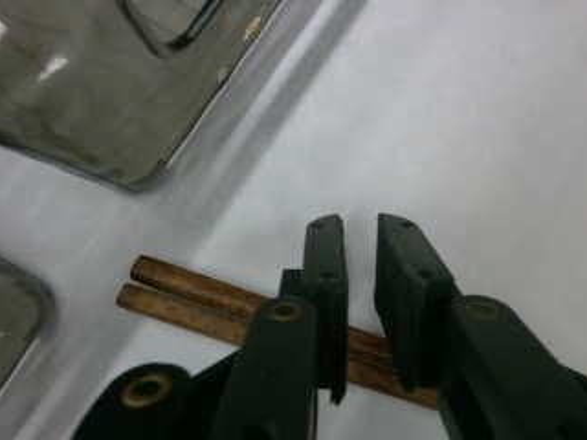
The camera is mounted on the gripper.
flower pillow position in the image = Can't see any flower pillow
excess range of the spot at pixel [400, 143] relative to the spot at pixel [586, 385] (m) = 0.066
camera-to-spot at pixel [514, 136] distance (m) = 0.122
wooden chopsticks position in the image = [202, 299]
